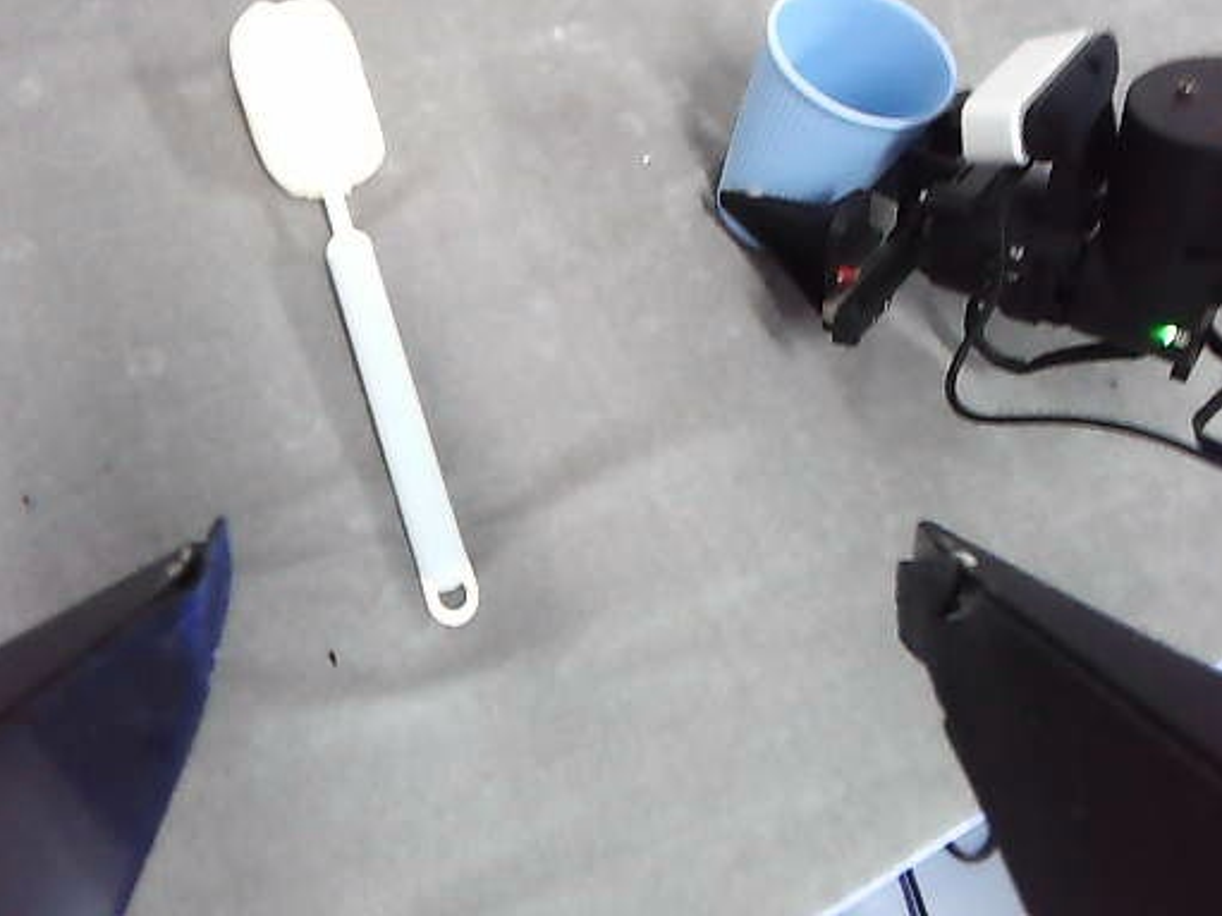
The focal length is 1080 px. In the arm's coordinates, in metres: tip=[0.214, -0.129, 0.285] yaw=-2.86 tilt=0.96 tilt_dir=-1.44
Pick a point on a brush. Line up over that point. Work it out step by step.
Brush: pixel (352, 285)
Spot straight below the gripper: (400, 880)
Gap right in the picture ~ -0.039 m
Gap up in the picture ~ 0.213 m
Picture right, in the arm's axes = (cos(yaw), sin(yaw)) = (cos(-2.86), sin(-2.86)) = (-0.961, -0.278)
Picture up, in the arm's axes = (-sin(yaw), cos(yaw)) = (0.278, -0.961)
Move = gap right * picture right + gap up * picture up = -0.039 * (-0.961, -0.278) + 0.213 * (0.278, -0.961) = (0.097, -0.194) m
New position = tip + move = (0.214, -0.129) + (0.097, -0.194) = (0.311, -0.323) m
Distance to move = sqrt(0.097**2 + (-0.194)**2) = 0.217 m
Already lined up (within 0.02 m)? 0.217 >= 0.02, so no
